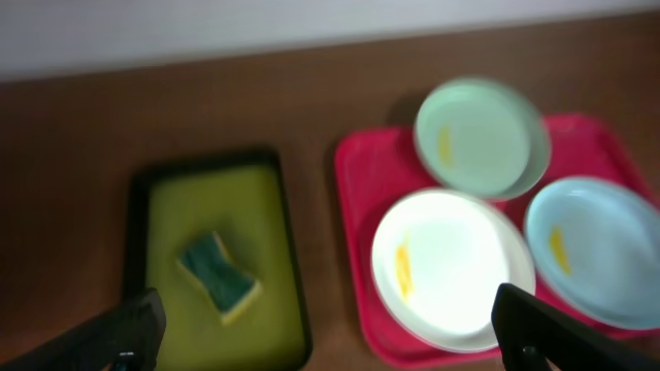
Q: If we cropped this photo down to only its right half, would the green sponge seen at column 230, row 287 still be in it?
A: No.
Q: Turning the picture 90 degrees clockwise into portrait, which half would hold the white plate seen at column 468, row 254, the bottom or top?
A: Bottom.
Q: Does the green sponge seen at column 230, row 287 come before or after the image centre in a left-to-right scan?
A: Before.
